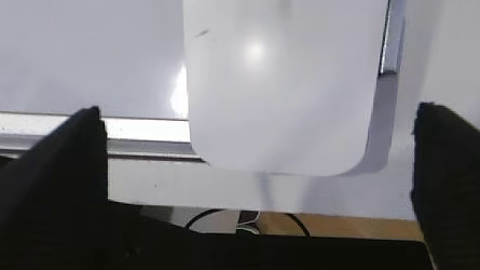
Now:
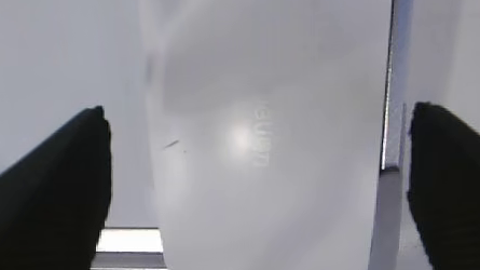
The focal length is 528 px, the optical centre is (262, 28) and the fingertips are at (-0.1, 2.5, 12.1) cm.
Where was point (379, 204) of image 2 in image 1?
[376, 102]
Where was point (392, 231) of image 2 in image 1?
[385, 129]
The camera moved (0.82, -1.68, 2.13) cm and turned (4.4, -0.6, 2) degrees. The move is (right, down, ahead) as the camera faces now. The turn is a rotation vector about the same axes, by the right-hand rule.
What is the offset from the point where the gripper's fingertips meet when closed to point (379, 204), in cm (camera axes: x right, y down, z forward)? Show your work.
In image 1: (376, 102)
Lens distortion: small
Without the rotation = (376, 102) rotated by (-4.4, 0.6, -2) degrees = (387, 140)
Disparity in y = 140 − 204 = -64 px
Pixels from centre = 140 − 28 = 112 px
Depth = (focal length × move down − pixels from centre × move ahead) ÷ disparity = (528 × (-1.68) − 112 × 2.13) ÷ (-64) = (-887.04 − 238.56) ÷ (-64) = -1125.6 ÷ (-64) = 17.6 cm
Right of the camera = (x − centre x) × depth ÷ focal length = (379 − 262) × 17.6 ÷ 528 = 3.9 cm
Down from the camera = (y − centre y) × depth ÷ focal length = (204 − 28) × 17.6 ÷ 528 = 5.9 cm
From the fingertips = (right, down, depth) − fingertips = (3.9, 5.9, 17.6) − (-0.1, 2.5, 12.1) = (4.0, 3.4, 5.5) cm
Between the fingers? no
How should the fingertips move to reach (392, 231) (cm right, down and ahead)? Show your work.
In image 1: (385, 129)
Lens distortion: small
Without the rotation = (385, 129) rotated by (-4.4, 0.6, -2) degrees = (397, 167)
Disparity in y = 167 − 231 = -64 px
Pixels from centre = 167 − 28 = 139 px
Depth = (focal length × move down − pixels from centre × move ahead) ÷ disparity = (528 × (-1.68) − 139 × 2.13) ÷ (-64) = (-887.04 − 296.07) ÷ (-64) = -1183.11 ÷ (-64) = 18.5 cm
Right of the camera = (x − centre x) × depth ÷ focal length = (392 − 262) × 18.5 ÷ 528 = 4.6 cm
Down from the camera = (y − centre y) × depth ÷ focal length = (231 − 28) × 18.5 ÷ 528 = 7.1 cm
From the fingertips = (right, down, depth) − fingertips = (4.6, 7.1, 18.5) − (-0.1, 2.5, 12.1) = (4.7, 4.6, 6.4) cm
Between the fingers? no
